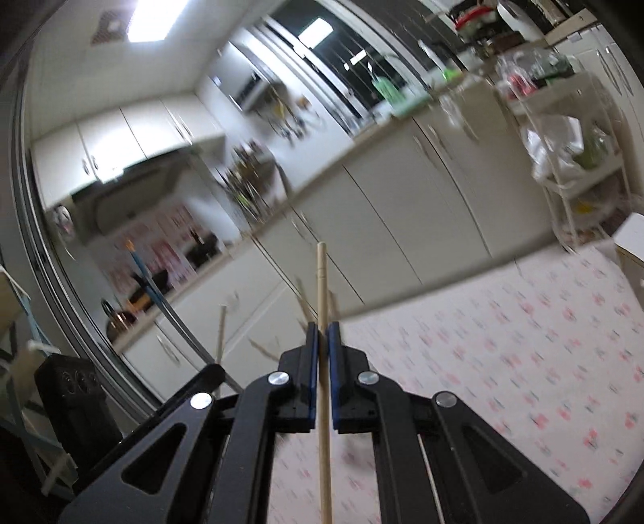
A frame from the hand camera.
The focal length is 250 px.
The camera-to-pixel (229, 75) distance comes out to 1.263 metres.
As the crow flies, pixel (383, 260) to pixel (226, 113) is 1.718 metres.
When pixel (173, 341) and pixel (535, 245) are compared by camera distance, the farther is pixel (173, 341).
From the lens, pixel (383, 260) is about 1.190 metres away.
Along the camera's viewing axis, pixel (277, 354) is 1.320 metres out.
